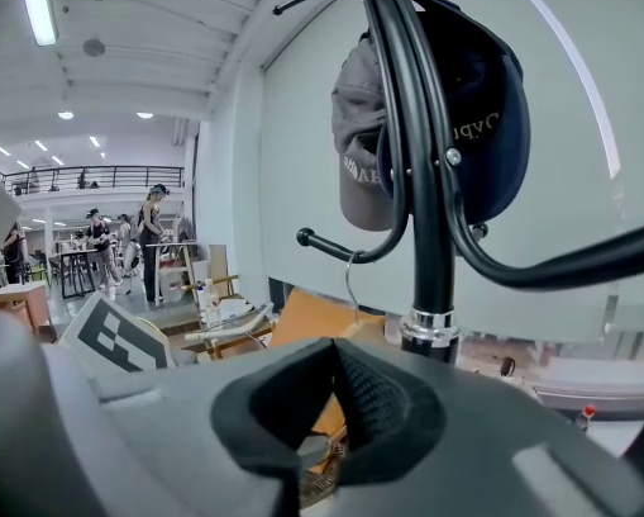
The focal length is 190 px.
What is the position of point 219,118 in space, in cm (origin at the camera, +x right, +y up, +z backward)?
(-109.4, 143.0, -158.2)

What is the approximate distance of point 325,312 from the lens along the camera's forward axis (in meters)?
0.602

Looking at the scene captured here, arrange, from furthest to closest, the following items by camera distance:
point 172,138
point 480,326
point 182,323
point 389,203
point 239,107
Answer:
point 172,138 > point 182,323 > point 239,107 > point 480,326 > point 389,203

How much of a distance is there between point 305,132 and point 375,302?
35.82 inches

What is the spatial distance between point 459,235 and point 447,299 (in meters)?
0.052

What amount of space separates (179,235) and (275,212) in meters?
5.255

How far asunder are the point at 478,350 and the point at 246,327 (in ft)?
3.238

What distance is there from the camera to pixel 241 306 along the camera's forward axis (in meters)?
0.973

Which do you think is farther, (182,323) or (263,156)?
(182,323)

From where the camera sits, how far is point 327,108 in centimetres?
76.3

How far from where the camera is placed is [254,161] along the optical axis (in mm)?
1325

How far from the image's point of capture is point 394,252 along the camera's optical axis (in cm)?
61.9

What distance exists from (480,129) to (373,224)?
0.596 feet

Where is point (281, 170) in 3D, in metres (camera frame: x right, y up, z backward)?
(-0.257, 0.544, -1.111)

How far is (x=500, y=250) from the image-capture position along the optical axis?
37.9 centimetres

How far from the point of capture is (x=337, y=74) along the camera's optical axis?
682mm

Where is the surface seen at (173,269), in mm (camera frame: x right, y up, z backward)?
(-1942, -166, -2196)

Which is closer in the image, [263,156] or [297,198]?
[297,198]

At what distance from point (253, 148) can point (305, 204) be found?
31.29 inches

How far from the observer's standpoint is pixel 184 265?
2.413 meters

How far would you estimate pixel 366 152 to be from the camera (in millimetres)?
179

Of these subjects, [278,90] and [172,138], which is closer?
[278,90]

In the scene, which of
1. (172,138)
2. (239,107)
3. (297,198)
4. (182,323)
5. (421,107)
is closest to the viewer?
(421,107)
